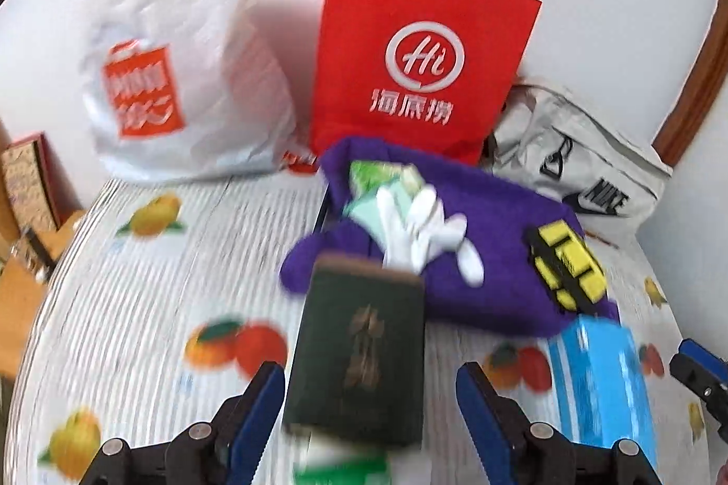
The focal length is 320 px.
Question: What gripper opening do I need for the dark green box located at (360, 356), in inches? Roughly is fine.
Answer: about 3in

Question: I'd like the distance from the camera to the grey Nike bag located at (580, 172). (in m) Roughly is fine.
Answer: about 0.35m

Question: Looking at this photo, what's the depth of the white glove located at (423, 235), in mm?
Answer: about 287mm

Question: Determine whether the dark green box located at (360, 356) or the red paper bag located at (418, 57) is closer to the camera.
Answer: the dark green box

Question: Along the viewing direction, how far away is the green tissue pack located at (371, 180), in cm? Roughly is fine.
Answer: about 32cm

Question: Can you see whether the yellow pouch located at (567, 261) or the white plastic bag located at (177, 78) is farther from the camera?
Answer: the yellow pouch

